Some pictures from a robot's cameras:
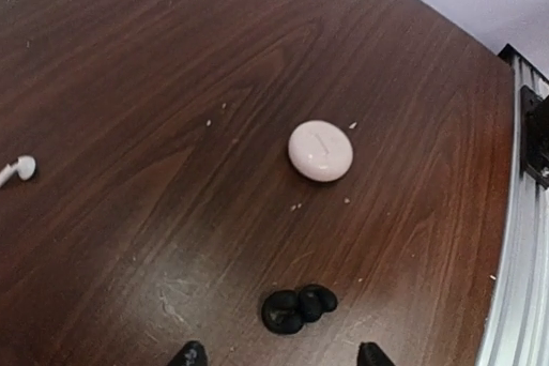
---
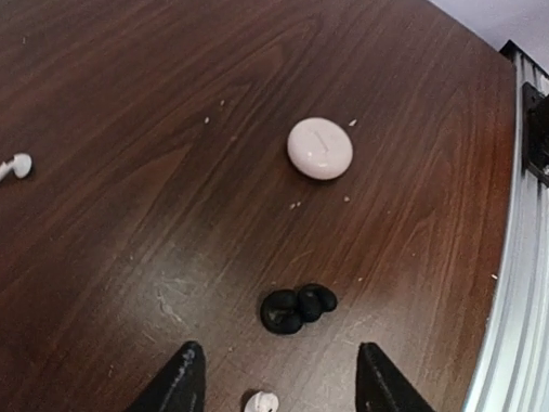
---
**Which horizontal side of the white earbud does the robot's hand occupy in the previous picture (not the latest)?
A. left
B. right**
B.

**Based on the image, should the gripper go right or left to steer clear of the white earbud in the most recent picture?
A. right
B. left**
A.

